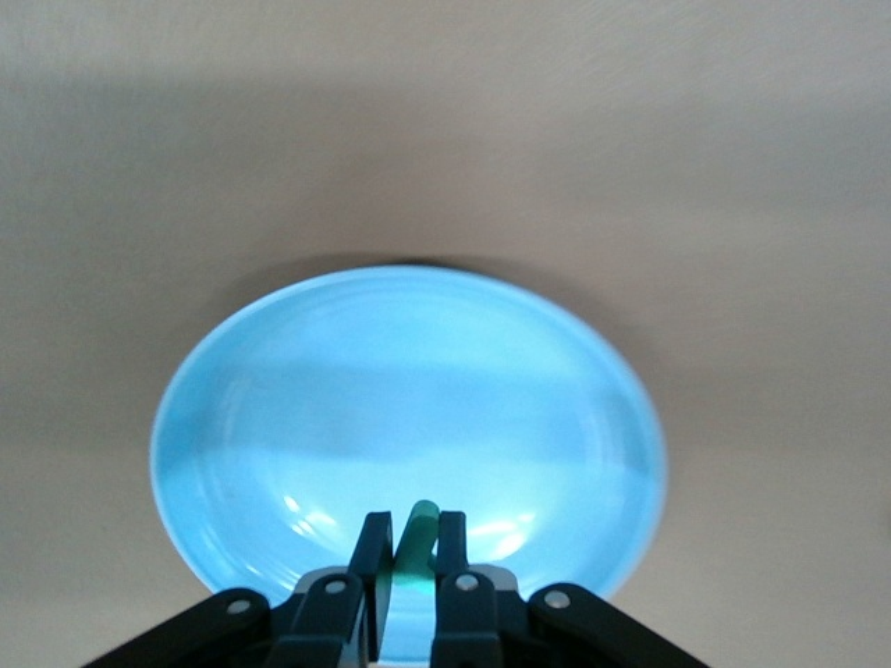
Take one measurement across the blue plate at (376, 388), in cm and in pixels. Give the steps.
Physical size ≈ 18.8 cm
Opposite edges: (151, 440), (658, 426)
Size in the image = √((658 − 151)² + (440 − 426)²) = 507 px
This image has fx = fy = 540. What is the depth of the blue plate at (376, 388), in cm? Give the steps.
Distance = focal length × physical size ÷ size in the image = 540 × 18.8 ÷ 507 = 20.0 cm
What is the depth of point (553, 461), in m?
0.228
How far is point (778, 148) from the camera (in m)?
0.179
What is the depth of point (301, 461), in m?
0.227
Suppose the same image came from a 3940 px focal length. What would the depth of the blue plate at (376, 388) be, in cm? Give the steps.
Distance = focal length × physical size ÷ size in the image = 3940 × 18.8 ÷ 507 = 146.1 cm
